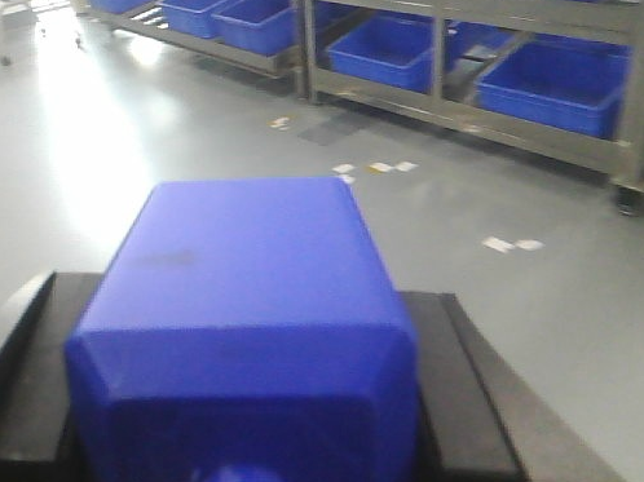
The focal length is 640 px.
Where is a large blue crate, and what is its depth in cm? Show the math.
Location: (241, 346)
Edge pixels: (66, 352), (414, 352)
Apparent span = 414 - 66 = 348 px
Real span: about 4.1 cm
Depth = focal length * real span / apparent span = 640 * 4.1 / 348 = 7.5 cm
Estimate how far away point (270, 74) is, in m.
2.83
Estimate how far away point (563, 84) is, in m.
2.20
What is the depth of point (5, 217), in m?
2.25
